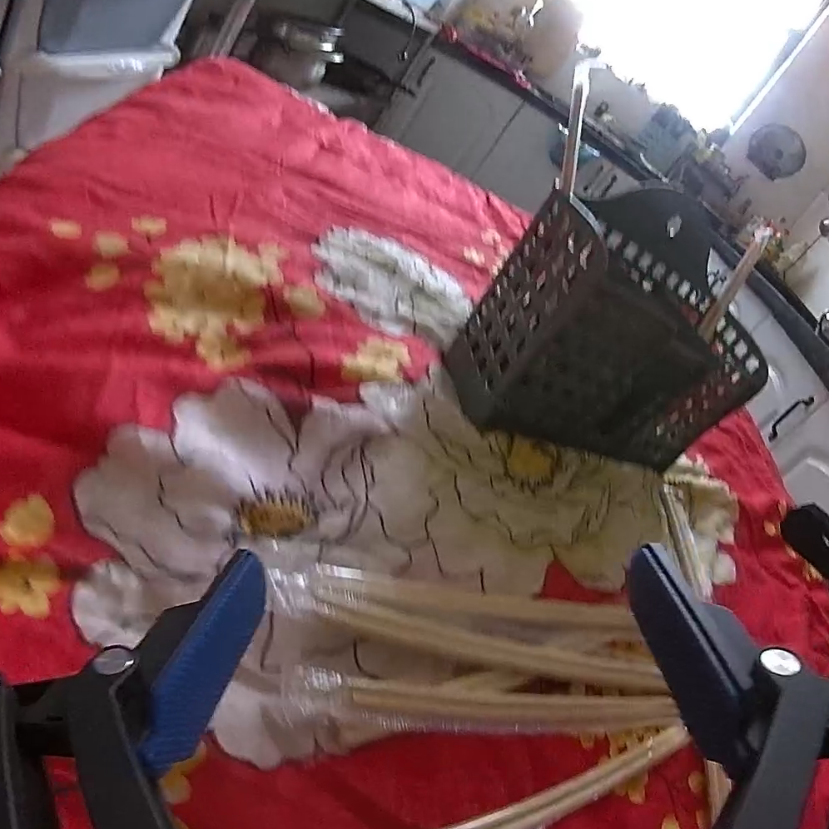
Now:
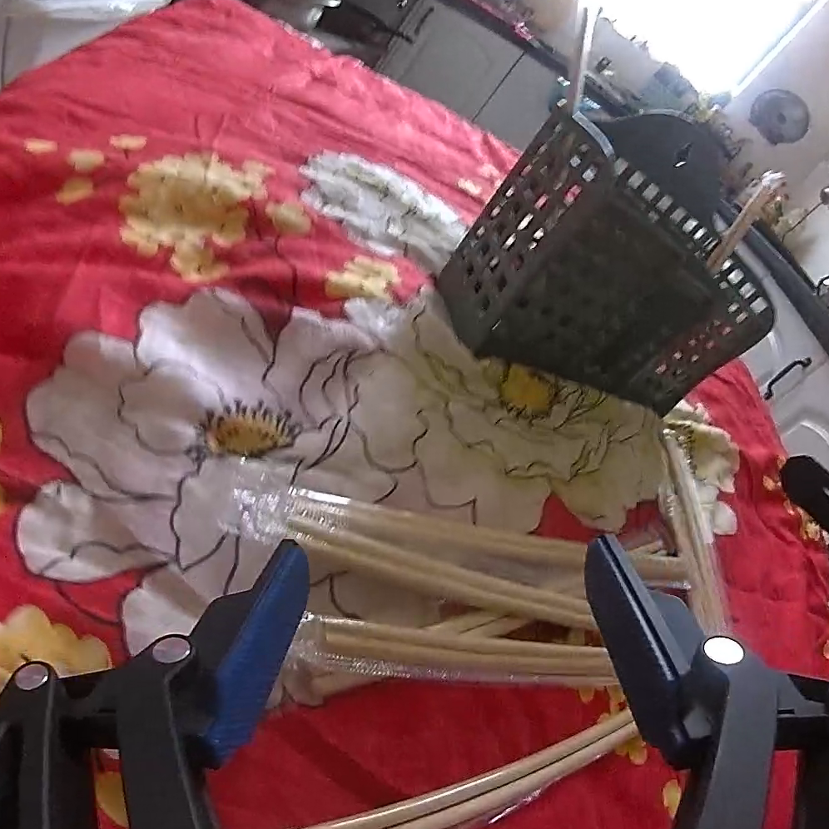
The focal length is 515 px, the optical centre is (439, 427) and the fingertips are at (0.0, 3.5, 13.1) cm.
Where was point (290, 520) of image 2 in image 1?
[317, 594]
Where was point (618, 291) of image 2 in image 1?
[614, 366]
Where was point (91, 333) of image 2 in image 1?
[130, 426]
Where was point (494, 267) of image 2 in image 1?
[497, 346]
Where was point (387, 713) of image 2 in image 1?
[406, 762]
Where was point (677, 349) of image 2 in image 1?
[674, 411]
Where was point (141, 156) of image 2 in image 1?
[162, 240]
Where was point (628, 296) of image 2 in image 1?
[624, 370]
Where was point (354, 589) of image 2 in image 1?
[376, 654]
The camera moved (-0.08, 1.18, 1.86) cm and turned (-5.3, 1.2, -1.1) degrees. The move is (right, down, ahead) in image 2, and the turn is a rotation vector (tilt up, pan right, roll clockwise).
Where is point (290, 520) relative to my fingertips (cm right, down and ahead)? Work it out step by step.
In image 1: (317, 594)
Lens distortion: too large to triangulate
Depth ≈ 14.2 cm
Right of the camera ≈ -4.3 cm
Down from the camera ≈ 2.7 cm
From the fingertips = (right, down, depth) - fingertips = (-4.3, 2.7, 14.2) - (0.0, 3.5, 13.1) = (-4.3, -0.8, 1.1) cm
Between the fingers? maybe
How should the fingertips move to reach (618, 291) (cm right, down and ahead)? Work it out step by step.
In image 1: (614, 366)
Lens distortion: too large to triangulate
Depth ≈ 22.7 cm
Right of the camera ≈ 8.5 cm
Down from the camera ≈ -6.4 cm
From the fingertips = (right, down, depth) - fingertips = (8.5, -6.4, 22.7) - (0.0, 3.5, 13.1) = (8.5, -9.9, 9.6) cm
Between the fingers? no
